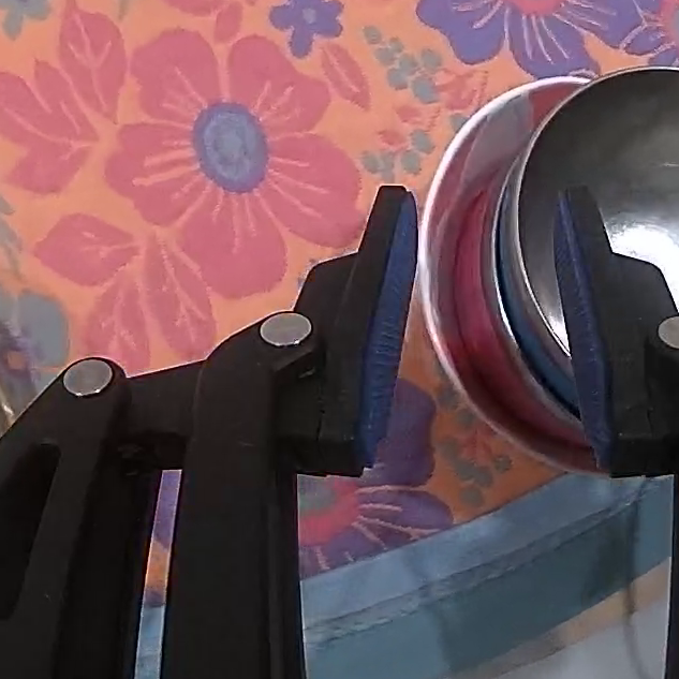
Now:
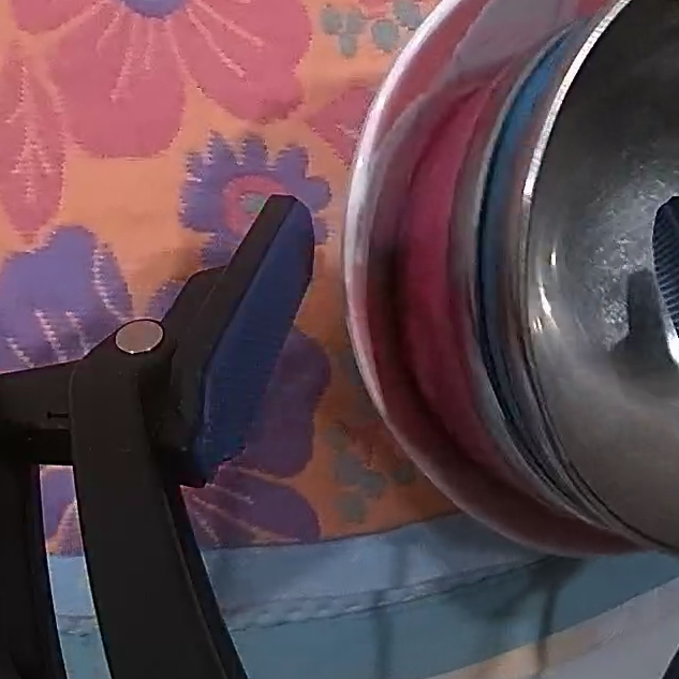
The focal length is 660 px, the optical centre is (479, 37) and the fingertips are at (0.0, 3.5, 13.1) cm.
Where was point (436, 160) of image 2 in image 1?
[461, 253]
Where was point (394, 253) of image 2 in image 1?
[451, 313]
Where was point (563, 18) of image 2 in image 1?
[525, 135]
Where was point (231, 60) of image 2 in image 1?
[309, 208]
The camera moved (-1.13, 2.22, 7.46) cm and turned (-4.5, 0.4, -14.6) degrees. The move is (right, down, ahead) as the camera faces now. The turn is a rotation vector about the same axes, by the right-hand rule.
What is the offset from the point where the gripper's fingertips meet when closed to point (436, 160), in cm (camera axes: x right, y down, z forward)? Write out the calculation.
Match in image 1: (461, 253)
Lens distortion: too large to triangulate
Depth ≈ 11.4 cm
Right of the camera = (x − centre x) × depth / focal length = (436 − 479) × 11.4 / 660 = -0.7 cm
Down from the camera = (y − centre y) × depth / focal length = (160 − 37) × 11.4 / 660 = 2.1 cm
Offset = (right, down, depth) − fingertips = (-0.7, 2.1, 11.4) − (0.0, 3.5, 13.1) = (-0.7, -1.4, -1.7) cm
Between the fingers? maybe
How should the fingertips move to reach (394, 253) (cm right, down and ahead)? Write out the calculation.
Match in image 1: (451, 313)
Lens distortion: too large to triangulate
Depth ≈ 11.1 cm
Right of the camera ≈ -1.5 cm
Down from the camera ≈ 3.8 cm
Offset = (right, down, depth) − fingertips = (-1.5, 3.8, 11.1) − (0.0, 3.5, 13.1) = (-1.5, 0.3, -2.0) cm
Between the fingers? yes
